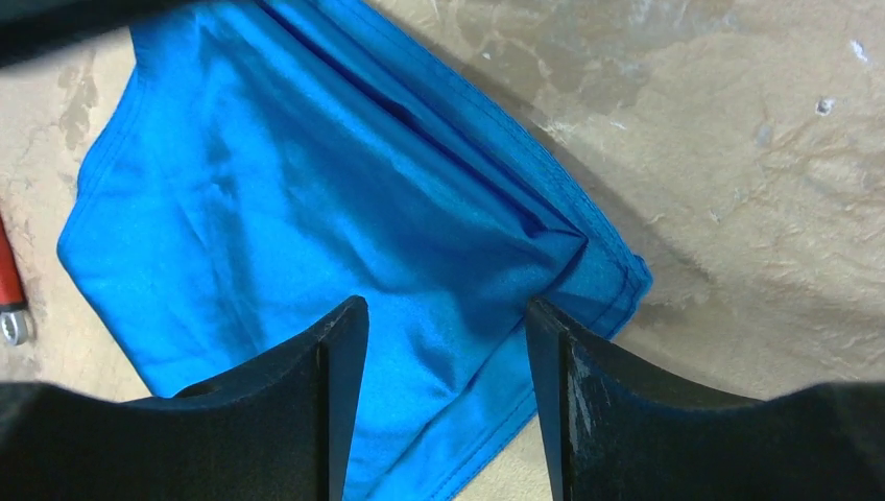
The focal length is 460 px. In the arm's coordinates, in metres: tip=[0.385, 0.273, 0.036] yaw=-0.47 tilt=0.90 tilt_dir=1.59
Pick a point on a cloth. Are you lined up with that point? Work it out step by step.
Cloth: pixel (308, 174)
Going straight down, the gripper lands at: (469, 294)
Error right in the picture: about -0.071 m
Error up in the picture: about 0.045 m
Picture right, in the arm's axes = (cos(yaw), sin(yaw)) = (cos(-0.47), sin(-0.47)) = (0.892, -0.453)
Picture up, in the arm's axes = (-sin(yaw), cos(yaw)) = (0.453, 0.892)
Move = error right * picture right + error up * picture up = -0.071 * (0.892, -0.453) + 0.045 * (0.453, 0.892) = (-0.043, 0.072) m
Target = tip + move = (0.385, 0.273) + (-0.043, 0.072) = (0.342, 0.345) m
Distance to move = sqrt((-0.043)^2 + 0.072^2) = 0.084 m
Lined up (within 0.02 m)? 0.084 >= 0.02, so no
